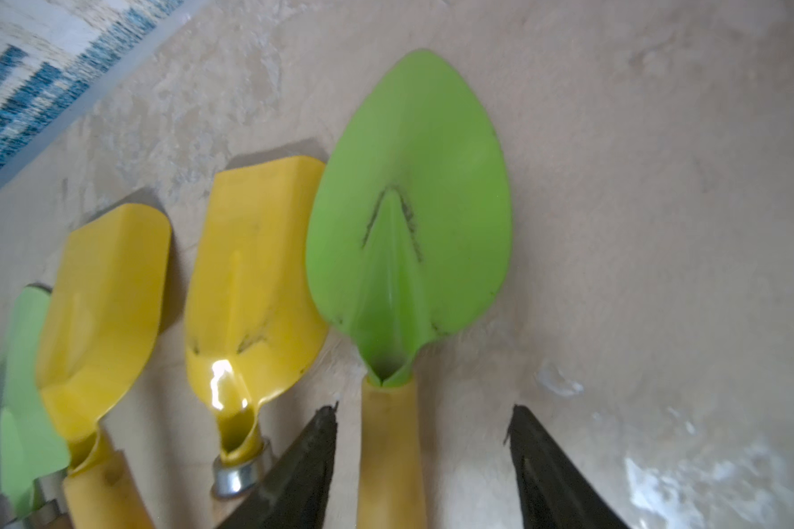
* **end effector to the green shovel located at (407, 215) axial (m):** 0.024
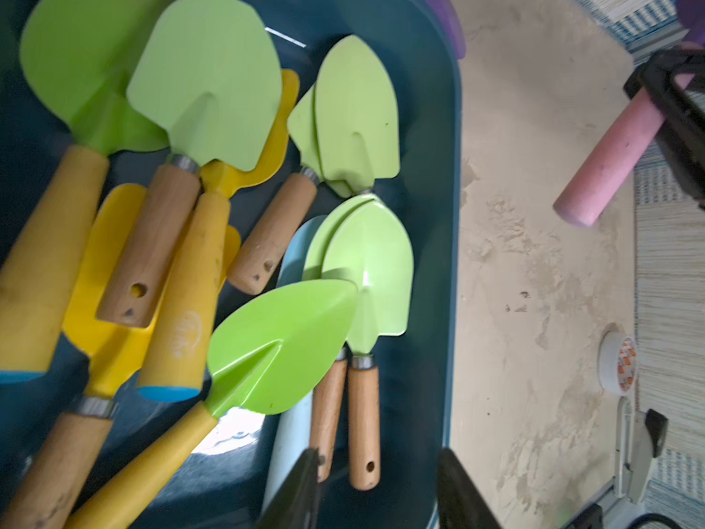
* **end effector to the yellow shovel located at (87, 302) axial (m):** 0.071
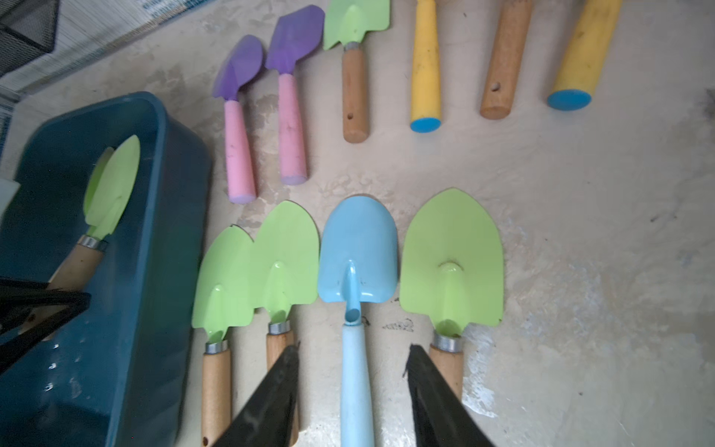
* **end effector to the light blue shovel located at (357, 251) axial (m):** 0.110
